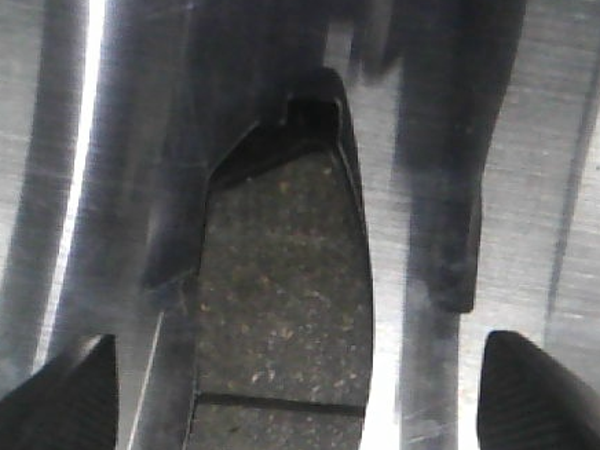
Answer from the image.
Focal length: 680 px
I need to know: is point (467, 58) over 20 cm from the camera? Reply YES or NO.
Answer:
NO.
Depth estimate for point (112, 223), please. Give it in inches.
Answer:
About 6.1 in.
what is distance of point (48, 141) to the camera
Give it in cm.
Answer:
About 14.1 cm.
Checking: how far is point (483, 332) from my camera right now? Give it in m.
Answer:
About 0.152 m.
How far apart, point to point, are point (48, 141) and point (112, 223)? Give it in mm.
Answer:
About 24 mm.
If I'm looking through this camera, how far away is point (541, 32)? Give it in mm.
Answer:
About 124 mm.
